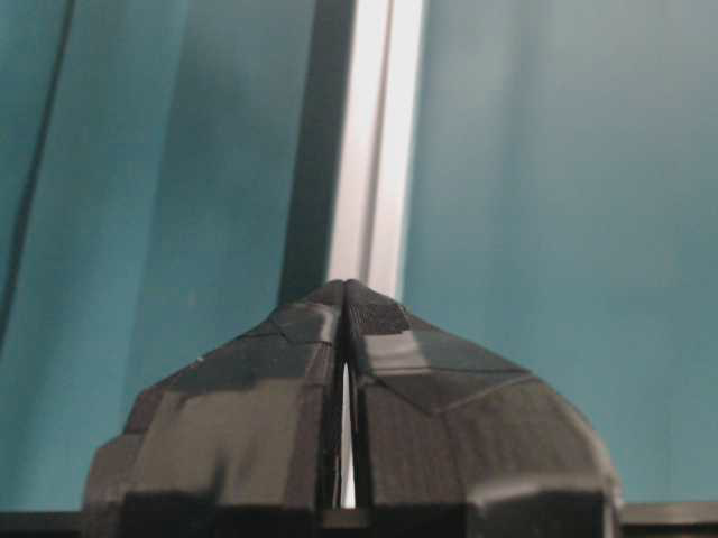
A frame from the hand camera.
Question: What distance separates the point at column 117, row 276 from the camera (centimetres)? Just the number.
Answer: 36.2

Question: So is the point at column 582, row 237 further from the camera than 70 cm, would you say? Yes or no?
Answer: no

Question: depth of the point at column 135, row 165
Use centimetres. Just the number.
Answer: 37.5

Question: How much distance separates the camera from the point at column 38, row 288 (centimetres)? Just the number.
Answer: 35.8

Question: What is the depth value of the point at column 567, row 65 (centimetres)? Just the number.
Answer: 40.8

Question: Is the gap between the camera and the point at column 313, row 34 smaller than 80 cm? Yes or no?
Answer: yes

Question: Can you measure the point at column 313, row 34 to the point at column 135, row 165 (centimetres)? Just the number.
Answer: 12.2

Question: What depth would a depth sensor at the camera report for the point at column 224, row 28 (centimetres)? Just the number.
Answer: 39.6

